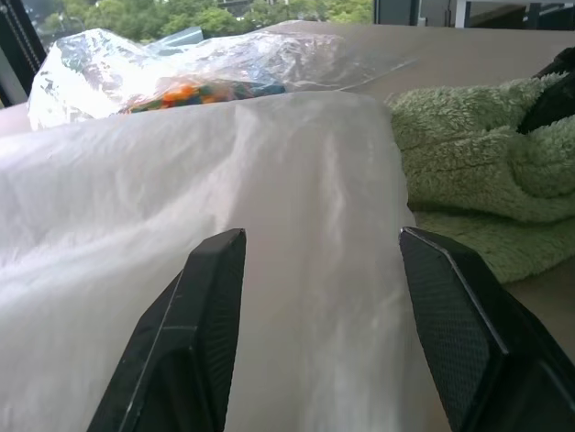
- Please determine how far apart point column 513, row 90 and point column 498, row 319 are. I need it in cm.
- 15.0 centimeters
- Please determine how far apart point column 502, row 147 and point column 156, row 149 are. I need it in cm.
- 14.6 centimeters
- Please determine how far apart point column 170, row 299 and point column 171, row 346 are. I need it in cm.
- 1.1 centimeters
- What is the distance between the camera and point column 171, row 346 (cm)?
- 5.8 centimeters
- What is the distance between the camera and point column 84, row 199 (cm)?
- 14.5 centimeters
